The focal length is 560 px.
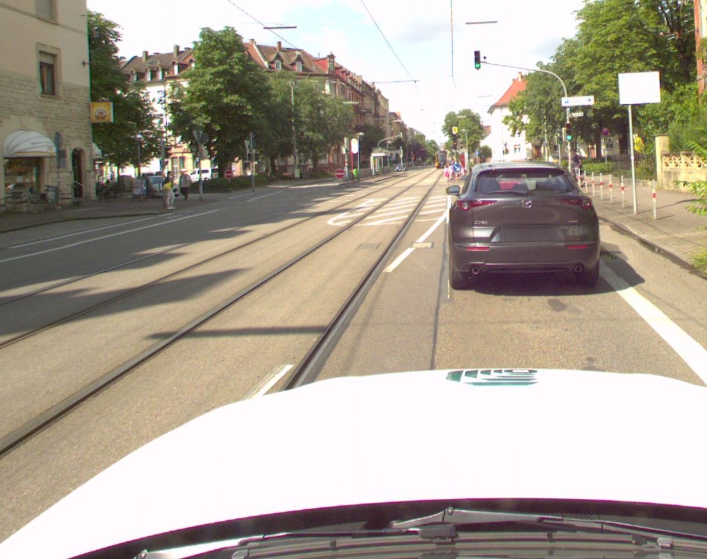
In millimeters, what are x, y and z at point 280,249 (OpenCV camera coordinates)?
(-1217, -572, 10962)

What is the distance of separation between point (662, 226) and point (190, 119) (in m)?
44.2

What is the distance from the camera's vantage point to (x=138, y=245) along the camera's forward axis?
1413cm

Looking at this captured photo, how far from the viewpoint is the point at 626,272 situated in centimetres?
721

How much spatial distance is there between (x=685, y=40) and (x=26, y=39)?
34.7m

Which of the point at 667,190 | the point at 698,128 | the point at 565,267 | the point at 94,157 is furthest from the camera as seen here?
the point at 94,157

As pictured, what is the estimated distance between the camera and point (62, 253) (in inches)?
559

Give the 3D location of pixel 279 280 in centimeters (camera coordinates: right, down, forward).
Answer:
(-89, -2, 811)

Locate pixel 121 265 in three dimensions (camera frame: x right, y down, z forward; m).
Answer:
(-3.77, -0.36, 10.91)

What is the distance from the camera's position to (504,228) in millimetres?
6069

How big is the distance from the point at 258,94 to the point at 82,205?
2256 cm

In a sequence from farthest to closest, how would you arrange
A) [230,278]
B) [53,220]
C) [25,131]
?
[25,131]
[53,220]
[230,278]

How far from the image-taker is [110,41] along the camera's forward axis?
152ft

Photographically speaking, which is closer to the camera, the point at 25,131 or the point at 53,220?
the point at 53,220

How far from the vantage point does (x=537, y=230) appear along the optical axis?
6.07 m

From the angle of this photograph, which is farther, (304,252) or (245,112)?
(245,112)

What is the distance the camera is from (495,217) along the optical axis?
6.01 meters

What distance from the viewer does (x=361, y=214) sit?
17.4 m

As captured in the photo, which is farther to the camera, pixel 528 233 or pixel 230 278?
pixel 230 278

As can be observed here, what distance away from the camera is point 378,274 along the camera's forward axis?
25.9 ft

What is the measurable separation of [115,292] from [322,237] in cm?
479

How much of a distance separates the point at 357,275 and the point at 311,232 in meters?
5.67

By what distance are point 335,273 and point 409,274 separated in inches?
41.8
